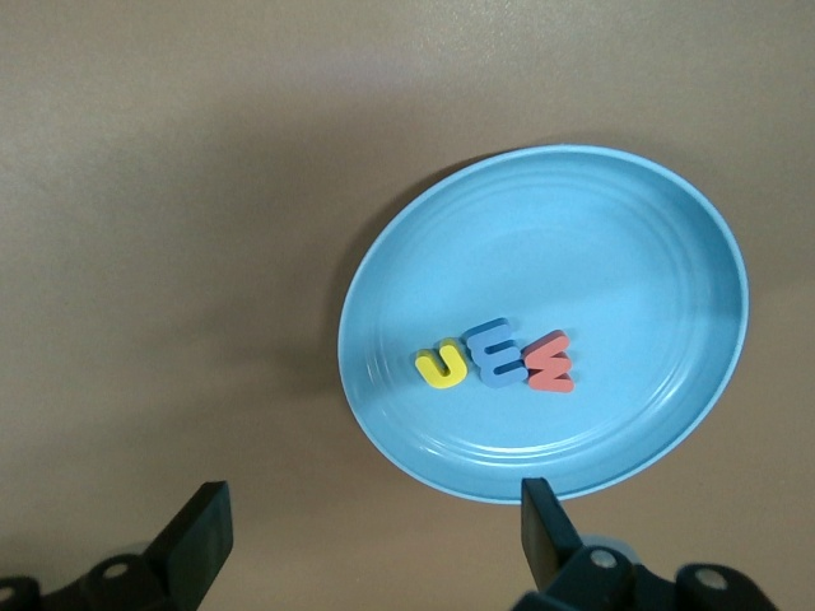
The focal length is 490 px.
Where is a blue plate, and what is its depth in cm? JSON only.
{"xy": [636, 243], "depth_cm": 23.6}
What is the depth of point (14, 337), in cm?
26.1
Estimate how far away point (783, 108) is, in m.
0.21
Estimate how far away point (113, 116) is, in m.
0.21
